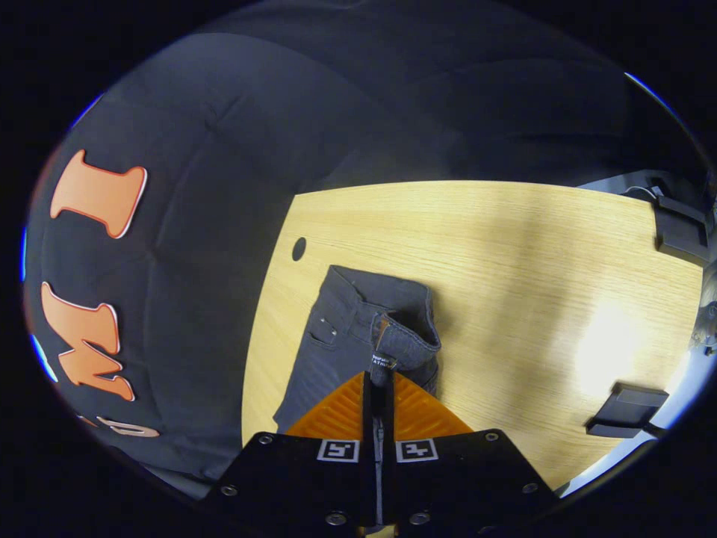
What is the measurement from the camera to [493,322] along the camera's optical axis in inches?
7.66

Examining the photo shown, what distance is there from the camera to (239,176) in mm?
466

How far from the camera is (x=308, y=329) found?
375mm

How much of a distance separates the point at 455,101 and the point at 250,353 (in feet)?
3.03

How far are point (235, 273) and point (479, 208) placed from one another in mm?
523

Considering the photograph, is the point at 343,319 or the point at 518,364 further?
the point at 343,319

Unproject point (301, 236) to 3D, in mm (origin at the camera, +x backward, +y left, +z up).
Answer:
(-499, 123, 79)

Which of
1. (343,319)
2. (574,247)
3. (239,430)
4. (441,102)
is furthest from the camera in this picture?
(239,430)

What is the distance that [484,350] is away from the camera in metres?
0.19

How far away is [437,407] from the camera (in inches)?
3.60

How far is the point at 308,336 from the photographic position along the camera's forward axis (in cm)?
36.2

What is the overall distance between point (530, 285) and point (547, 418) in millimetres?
146

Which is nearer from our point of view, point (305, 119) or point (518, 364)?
point (518, 364)

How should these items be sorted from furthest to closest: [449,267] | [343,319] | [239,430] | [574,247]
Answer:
[239,430] > [343,319] > [449,267] > [574,247]

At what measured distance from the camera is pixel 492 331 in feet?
0.63

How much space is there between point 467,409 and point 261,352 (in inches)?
19.06

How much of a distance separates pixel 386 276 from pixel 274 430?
0.49 meters

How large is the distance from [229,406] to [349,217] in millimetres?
721

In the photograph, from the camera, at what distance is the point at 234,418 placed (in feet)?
1.86

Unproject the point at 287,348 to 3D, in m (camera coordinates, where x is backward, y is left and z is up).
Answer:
(-0.427, 0.139, -0.173)

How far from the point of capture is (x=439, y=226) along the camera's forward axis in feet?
0.88

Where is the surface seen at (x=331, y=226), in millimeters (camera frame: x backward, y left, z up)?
(-430, 50, 89)
